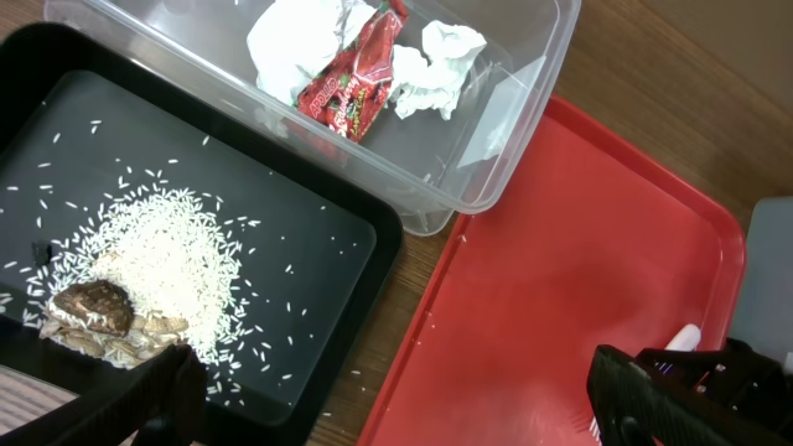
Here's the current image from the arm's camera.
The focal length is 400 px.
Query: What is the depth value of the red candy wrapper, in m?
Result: 0.298 metres.
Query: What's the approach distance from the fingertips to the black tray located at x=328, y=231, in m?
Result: About 0.204 metres, forward only.
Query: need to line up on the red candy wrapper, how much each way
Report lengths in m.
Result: Roughly 0.041 metres left and 0.024 metres up.
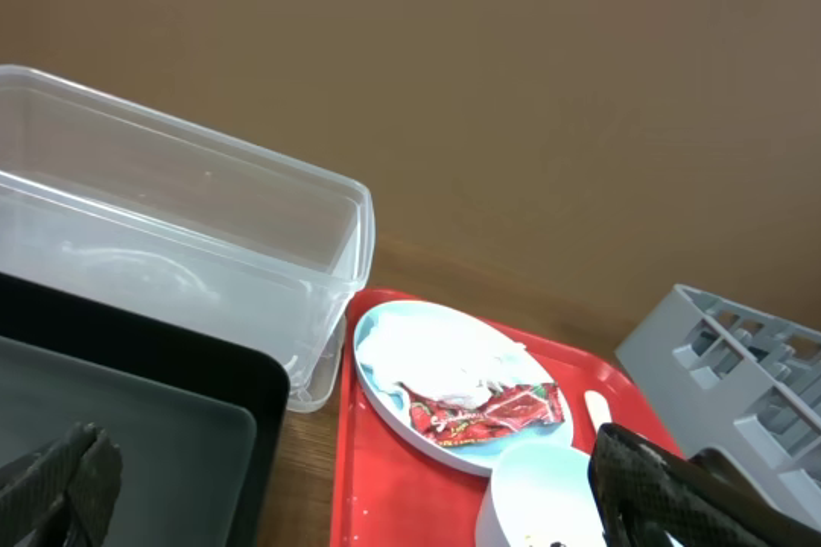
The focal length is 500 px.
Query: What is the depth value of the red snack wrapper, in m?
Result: 0.371 metres.
